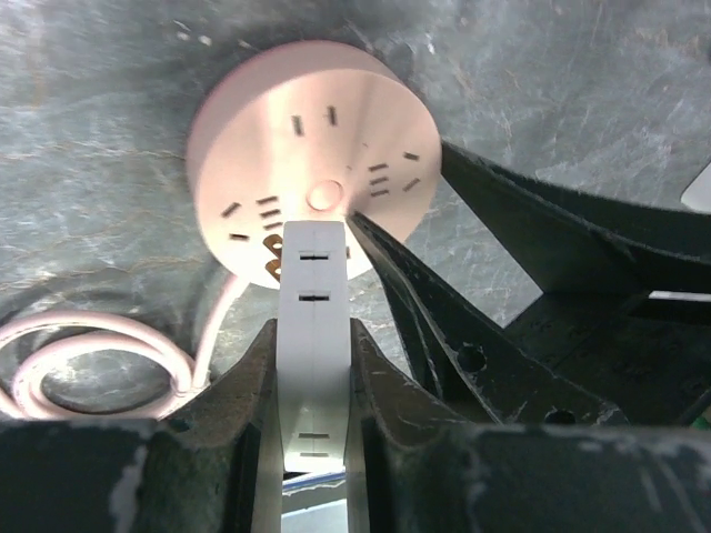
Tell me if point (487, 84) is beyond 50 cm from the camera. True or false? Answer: False
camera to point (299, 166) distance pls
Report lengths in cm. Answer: 17.5 cm
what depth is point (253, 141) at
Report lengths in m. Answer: 0.162 m
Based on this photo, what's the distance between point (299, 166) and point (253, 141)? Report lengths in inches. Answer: 0.8 in
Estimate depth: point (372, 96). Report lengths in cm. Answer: 16.8 cm
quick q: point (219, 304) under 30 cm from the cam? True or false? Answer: True
